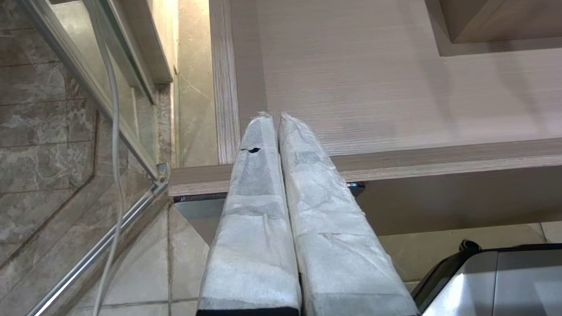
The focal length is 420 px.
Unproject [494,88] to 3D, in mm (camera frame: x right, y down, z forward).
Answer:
(230, -76, 477)

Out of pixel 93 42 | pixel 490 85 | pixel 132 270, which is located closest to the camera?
pixel 93 42

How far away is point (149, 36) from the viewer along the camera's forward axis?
559 millimetres

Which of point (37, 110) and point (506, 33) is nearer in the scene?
point (506, 33)

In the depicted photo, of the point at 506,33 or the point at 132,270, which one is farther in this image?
the point at 132,270

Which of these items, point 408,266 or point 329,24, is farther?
point 408,266

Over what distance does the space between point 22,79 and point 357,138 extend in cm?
59.6

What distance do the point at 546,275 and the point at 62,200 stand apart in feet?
2.042

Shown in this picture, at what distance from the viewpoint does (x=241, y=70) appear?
45.6 centimetres

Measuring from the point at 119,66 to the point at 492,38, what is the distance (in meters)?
0.436

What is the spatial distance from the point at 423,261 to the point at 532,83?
0.305m

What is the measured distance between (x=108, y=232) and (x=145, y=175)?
102mm

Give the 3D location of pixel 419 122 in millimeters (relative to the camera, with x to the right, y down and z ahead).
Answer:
(144, -37, 456)

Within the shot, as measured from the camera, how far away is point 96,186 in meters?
0.621

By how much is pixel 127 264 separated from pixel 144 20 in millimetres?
358

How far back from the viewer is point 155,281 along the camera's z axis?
60.5 centimetres

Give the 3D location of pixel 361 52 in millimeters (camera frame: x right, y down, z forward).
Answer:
(88, -118, 476)

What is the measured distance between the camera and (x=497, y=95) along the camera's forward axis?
1.556 feet

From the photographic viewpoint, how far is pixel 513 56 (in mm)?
492

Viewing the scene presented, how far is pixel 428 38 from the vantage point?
1.608ft

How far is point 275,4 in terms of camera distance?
0.489 metres

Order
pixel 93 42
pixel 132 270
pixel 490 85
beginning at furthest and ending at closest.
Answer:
pixel 132 270 → pixel 490 85 → pixel 93 42

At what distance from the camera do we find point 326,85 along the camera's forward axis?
460 mm
